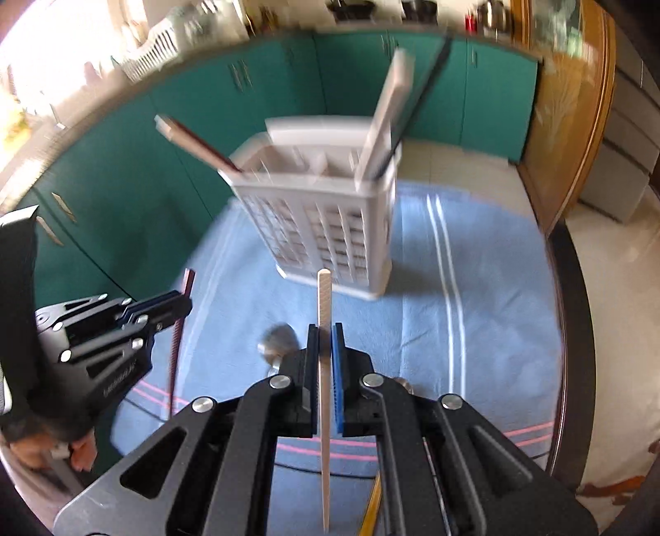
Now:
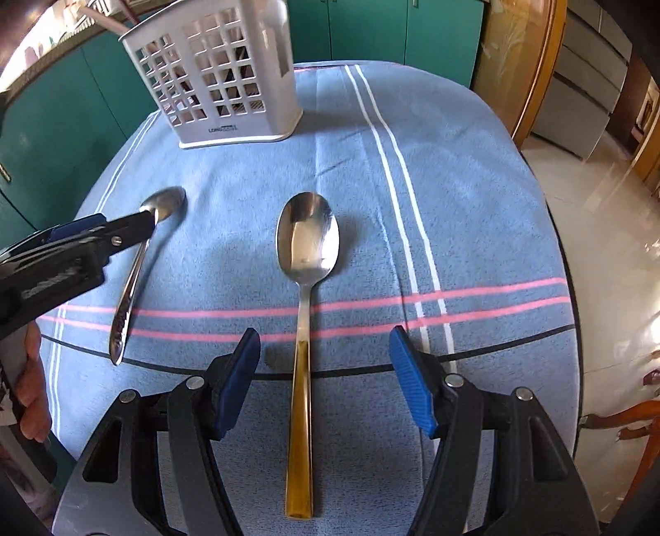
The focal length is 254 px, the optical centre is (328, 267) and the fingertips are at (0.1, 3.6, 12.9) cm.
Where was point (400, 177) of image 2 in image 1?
[459, 352]
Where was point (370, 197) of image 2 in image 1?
[436, 370]
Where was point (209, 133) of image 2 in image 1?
[311, 276]
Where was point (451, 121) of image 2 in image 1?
[507, 286]
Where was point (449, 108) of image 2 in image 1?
[509, 271]
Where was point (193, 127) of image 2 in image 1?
[296, 266]
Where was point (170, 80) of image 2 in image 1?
[279, 228]
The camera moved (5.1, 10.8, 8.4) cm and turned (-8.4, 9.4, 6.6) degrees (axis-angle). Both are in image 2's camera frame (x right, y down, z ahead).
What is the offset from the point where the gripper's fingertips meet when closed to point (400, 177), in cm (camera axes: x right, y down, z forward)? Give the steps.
In image 1: (459, 352)
Lens distortion: too large to triangulate
Estimated depth ≈ 17.7 cm
Right of the camera ≈ 5.5 cm
Down from the camera ≈ -6.8 cm
Offset = (right, down, depth) - fingertips = (5.5, -6.8, 17.7) - (0.1, 3.6, 12.9) = (5.4, -10.4, 4.8) cm
Between the fingers? no
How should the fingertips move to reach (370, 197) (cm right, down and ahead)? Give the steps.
In image 1: (436, 370)
Lens distortion: too large to triangulate
Estimated depth ≈ 17.1 cm
Right of the camera ≈ 3.0 cm
Down from the camera ≈ -4.9 cm
Offset = (right, down, depth) - fingertips = (3.0, -4.9, 17.1) - (0.1, 3.6, 12.9) = (2.9, -8.5, 4.2) cm
Between the fingers? no
